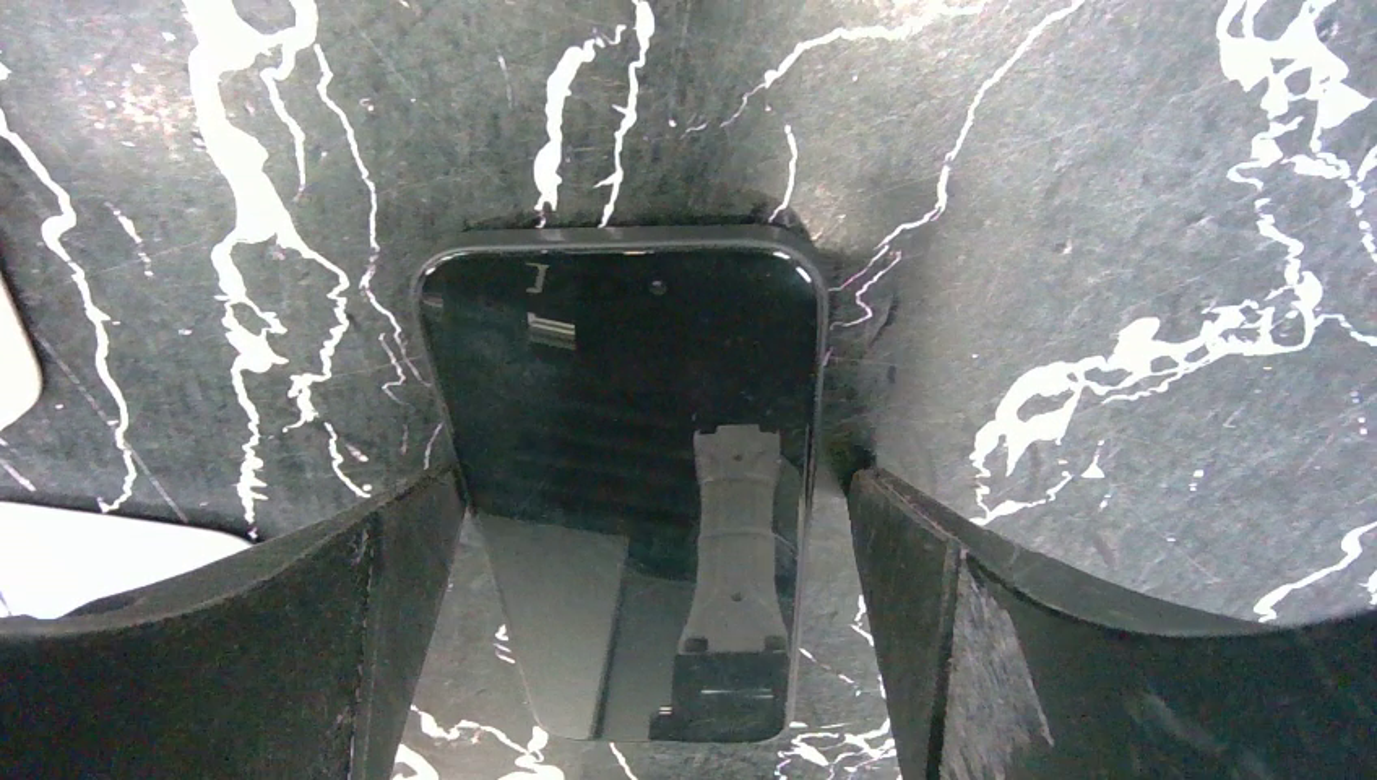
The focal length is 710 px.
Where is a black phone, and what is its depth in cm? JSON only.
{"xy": [624, 342], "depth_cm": 12.6}
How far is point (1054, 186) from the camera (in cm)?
11.6
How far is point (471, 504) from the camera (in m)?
0.151
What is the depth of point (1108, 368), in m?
0.135
